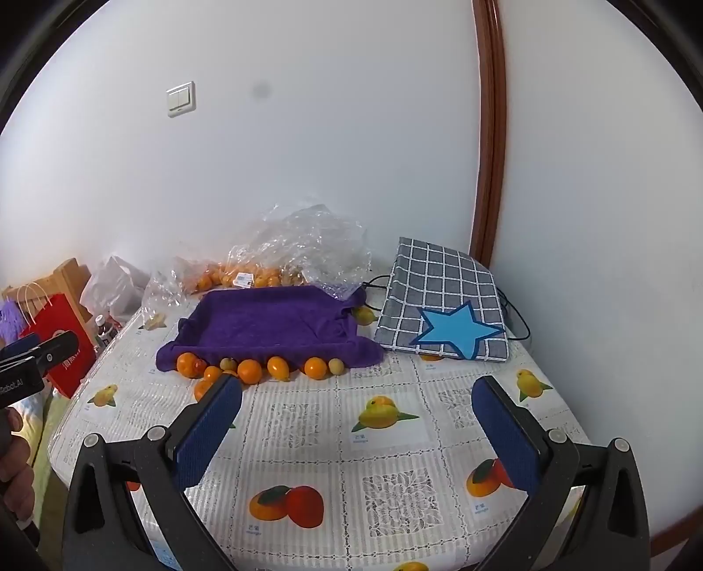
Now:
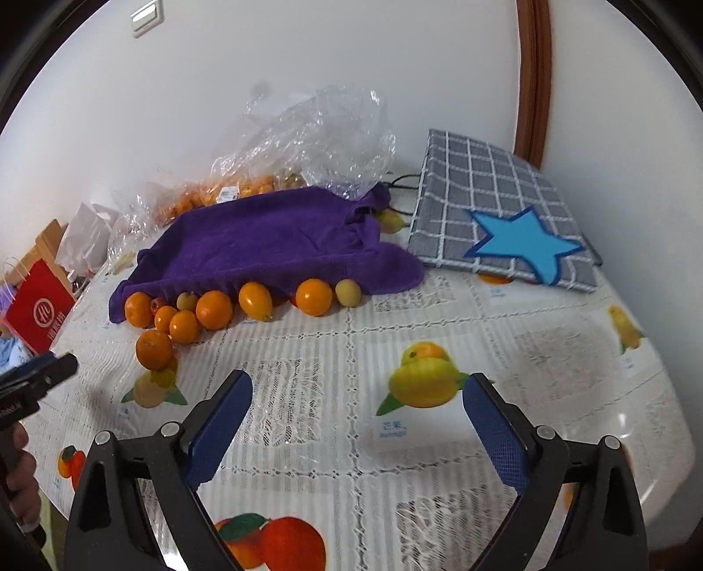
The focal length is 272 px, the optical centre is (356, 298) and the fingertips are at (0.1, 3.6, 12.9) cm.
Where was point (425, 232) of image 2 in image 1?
[386, 327]
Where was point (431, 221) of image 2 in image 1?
[392, 318]
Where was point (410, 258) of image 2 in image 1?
[375, 345]
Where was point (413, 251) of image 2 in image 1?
[378, 340]
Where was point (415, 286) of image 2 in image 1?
[377, 363]
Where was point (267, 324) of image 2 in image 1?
[286, 383]
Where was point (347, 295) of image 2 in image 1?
[335, 368]
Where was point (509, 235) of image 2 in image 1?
[446, 325]
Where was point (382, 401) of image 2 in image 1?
[355, 425]
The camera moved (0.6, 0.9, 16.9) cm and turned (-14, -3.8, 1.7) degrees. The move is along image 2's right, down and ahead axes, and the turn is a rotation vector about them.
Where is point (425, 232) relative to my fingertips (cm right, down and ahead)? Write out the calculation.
Match in image 1: (386, 327)
Lens distortion: too large to triangulate
Depth ≈ 29.5 cm
Right of the camera ≈ 7.8 cm
Down from the camera ≈ -7.4 cm
Offset = (right, down, depth) − fingertips = (7.8, -7.4, 29.5) − (0.1, 3.6, 12.9) = (7.7, -11.0, 16.6) cm
If I closed now, would that point be between the fingertips? no
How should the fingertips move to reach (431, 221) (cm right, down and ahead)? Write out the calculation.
Match in image 1: (392, 318)
Lens distortion: too large to triangulate
Depth ≈ 31.9 cm
Right of the camera ≈ 9.3 cm
Down from the camera ≈ -9.5 cm
Offset = (right, down, depth) − fingertips = (9.3, -9.5, 31.9) − (0.1, 3.6, 12.9) = (9.2, -13.1, 19.0) cm
If I closed now, would that point be between the fingertips? no
